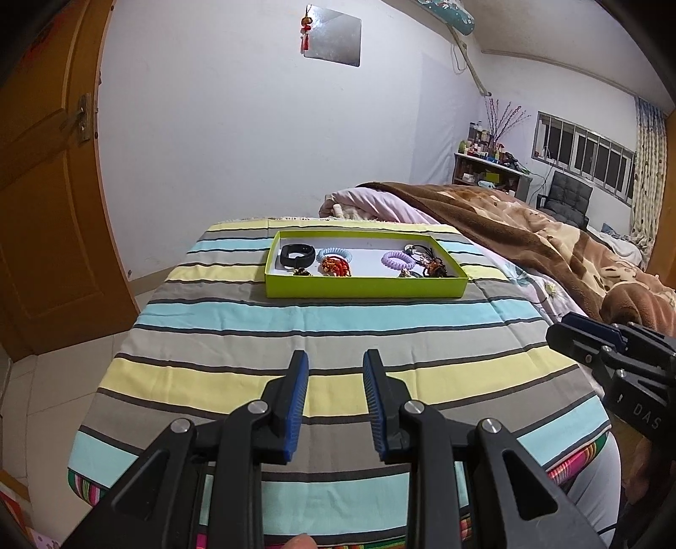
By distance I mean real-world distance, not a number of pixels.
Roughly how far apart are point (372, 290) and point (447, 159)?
2.363 metres

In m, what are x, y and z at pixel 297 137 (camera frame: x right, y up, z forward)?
(-0.195, 0.846, 1.248)

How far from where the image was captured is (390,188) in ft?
2.692

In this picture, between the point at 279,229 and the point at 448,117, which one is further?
the point at 448,117

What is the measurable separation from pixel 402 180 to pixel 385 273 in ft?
5.806

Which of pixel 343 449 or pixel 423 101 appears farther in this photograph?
pixel 423 101

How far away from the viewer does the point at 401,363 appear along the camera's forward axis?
0.249 metres

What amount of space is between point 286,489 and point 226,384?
0.365 feet

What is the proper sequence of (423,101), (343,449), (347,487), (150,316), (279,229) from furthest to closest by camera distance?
(423,101)
(279,229)
(150,316)
(343,449)
(347,487)

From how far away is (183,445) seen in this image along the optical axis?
0.184 ft

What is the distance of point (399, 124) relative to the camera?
5.142ft

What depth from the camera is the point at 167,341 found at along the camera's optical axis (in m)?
0.245

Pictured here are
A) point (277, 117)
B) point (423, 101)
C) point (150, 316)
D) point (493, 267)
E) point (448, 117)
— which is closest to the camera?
point (150, 316)

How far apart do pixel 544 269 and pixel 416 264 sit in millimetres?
428

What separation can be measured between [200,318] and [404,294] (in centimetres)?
26.0

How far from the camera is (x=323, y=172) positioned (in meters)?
1.459

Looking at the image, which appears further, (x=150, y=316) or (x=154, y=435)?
(x=150, y=316)

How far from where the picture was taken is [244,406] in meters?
0.077

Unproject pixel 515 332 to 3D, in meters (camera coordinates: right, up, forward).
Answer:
(0.247, -0.058, 0.285)

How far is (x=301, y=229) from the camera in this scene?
517 millimetres

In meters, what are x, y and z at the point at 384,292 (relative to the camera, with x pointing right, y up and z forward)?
(0.066, -0.004, 0.330)

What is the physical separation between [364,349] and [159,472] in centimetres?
23.1

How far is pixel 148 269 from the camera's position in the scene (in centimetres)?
112.9
